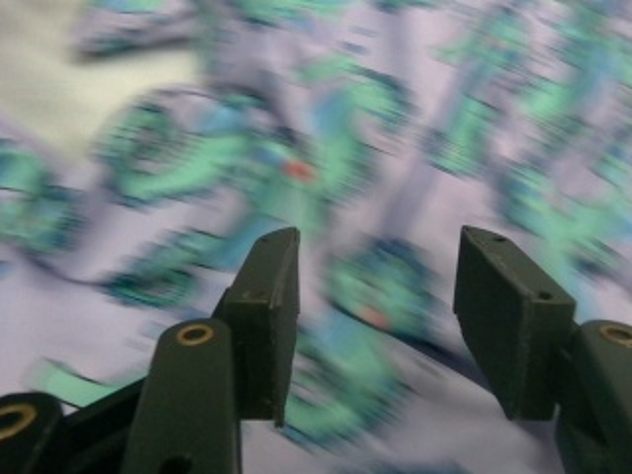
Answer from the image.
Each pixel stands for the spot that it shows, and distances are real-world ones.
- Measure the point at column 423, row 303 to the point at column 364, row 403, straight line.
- around 46 millimetres
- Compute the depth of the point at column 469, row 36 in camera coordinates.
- around 244 millimetres
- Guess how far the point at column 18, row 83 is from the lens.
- around 247 millimetres
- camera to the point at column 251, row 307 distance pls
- around 74 millimetres
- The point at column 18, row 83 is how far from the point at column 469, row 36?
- around 257 millimetres
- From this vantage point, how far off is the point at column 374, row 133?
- around 215 millimetres
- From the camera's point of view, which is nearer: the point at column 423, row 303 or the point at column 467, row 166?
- the point at column 423, row 303
